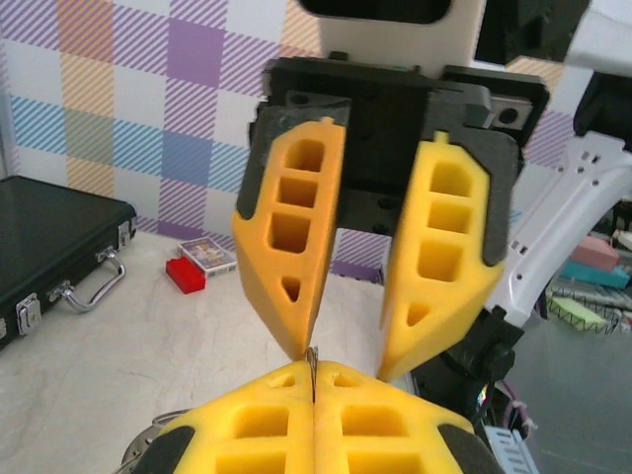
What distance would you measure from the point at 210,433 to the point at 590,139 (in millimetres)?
439

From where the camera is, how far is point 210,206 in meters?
0.730

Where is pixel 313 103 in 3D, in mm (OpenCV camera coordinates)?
(1, -42, 121)

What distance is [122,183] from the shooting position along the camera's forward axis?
2.364 ft

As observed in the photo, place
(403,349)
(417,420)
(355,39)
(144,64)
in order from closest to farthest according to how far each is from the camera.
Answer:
(417,420) < (403,349) < (355,39) < (144,64)

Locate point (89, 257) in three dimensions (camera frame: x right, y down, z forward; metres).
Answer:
(-0.293, 0.025, 0.511)

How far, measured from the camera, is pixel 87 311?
474mm

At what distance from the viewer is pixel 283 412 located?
0.071m

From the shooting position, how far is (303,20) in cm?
58.9

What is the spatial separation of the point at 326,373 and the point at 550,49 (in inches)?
8.42

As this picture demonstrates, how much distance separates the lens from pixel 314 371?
0.274ft

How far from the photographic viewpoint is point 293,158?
11.0cm

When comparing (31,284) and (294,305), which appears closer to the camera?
(294,305)

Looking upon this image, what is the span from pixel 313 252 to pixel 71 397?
38.9 centimetres

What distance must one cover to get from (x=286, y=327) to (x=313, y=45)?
1.989 feet

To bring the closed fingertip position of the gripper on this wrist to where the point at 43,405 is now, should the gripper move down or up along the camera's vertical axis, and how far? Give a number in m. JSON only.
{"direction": "down", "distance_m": 0.121}

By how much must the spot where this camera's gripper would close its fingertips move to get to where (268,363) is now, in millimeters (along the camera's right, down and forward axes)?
(-52, 115, 372)

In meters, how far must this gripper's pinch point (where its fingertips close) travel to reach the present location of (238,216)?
0.046

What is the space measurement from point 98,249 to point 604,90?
61.1 centimetres

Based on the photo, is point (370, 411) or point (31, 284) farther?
point (31, 284)

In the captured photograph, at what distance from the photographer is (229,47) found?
2.010ft

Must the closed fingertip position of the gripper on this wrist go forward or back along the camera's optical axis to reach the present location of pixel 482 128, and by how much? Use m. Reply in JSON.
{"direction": "forward", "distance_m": 0.017}

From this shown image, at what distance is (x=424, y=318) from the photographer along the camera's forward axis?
0.089 meters

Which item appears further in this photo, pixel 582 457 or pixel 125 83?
pixel 125 83

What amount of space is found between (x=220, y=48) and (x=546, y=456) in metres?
0.706

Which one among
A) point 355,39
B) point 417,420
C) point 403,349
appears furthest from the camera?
point 355,39

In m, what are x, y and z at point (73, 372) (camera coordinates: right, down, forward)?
(-0.243, 0.138, 0.394)
